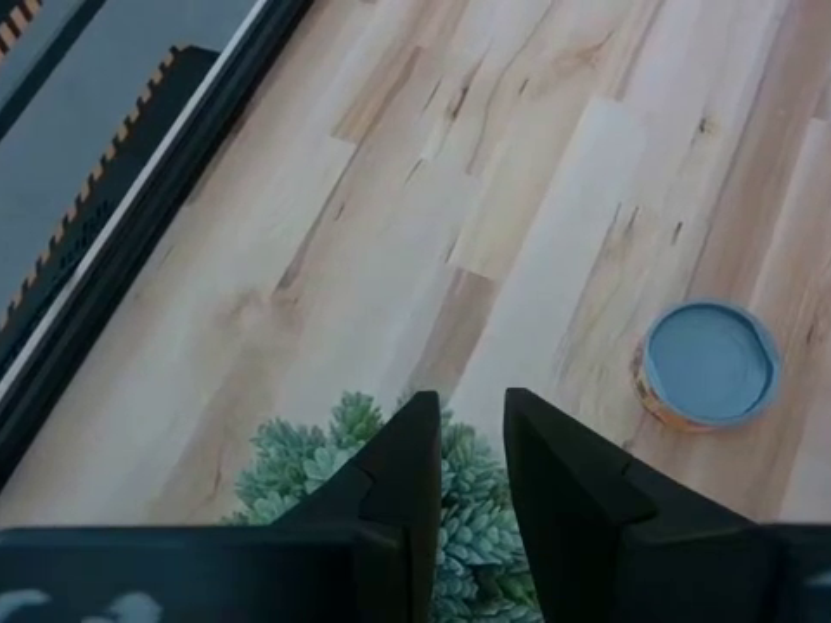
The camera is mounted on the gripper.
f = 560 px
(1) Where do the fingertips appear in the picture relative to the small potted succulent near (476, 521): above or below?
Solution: above
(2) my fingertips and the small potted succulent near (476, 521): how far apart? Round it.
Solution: around 10 centimetres
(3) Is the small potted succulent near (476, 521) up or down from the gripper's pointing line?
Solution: down
